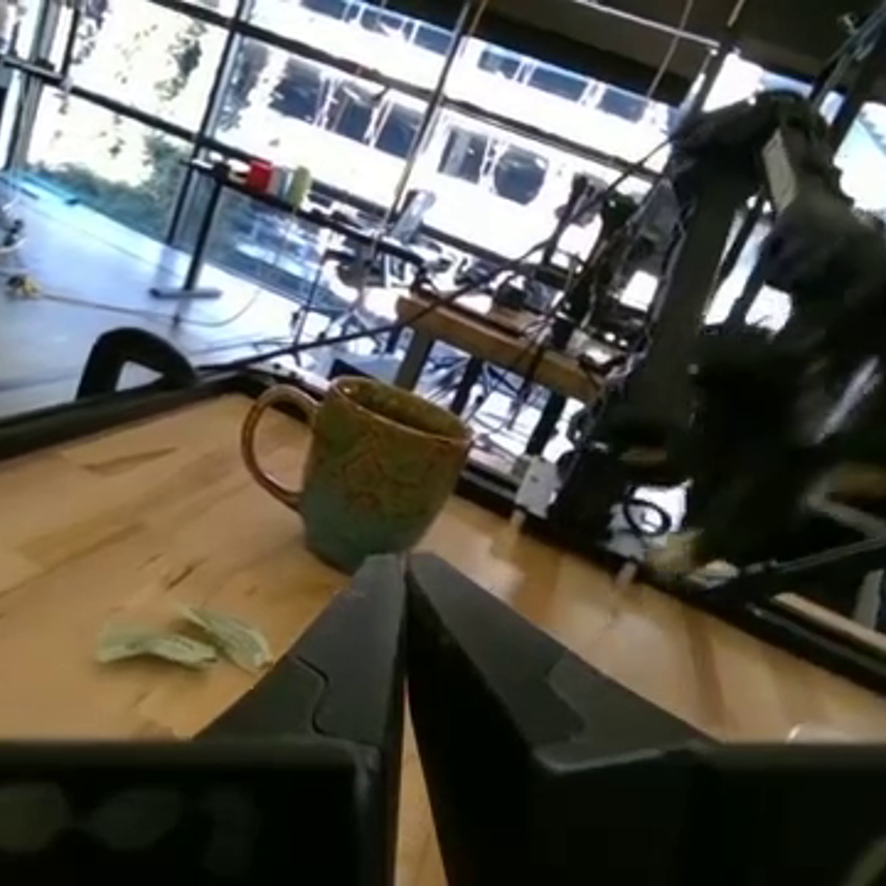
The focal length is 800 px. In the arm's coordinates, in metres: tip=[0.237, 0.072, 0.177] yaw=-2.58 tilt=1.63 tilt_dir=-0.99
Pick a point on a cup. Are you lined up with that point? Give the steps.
Cup: at (390, 441)
Spot straight below the gripper: below the picture
Error right in the picture ≈ 0.051 m
Error up in the picture ≈ 0.379 m
Picture right, in the arm's axes = (cos(yaw), sin(yaw)) = (cos(-2.58), sin(-2.58)) = (-0.846, -0.533)
Picture up, in the arm's axes = (-sin(yaw), cos(yaw)) = (0.533, -0.846)
Move = error right · picture right + error up · picture up = 0.051 · (-0.846, -0.533) + 0.379 · (0.533, -0.846) = (0.159, -0.348) m
New position = tip + move = (0.237, 0.072) + (0.159, -0.348) = (0.396, -0.276) m
Length of the move = √(0.159² + (-0.348)²) = 0.383 m
Lined up (within 0.02 m)? 0.383 ≥ 0.02, so no
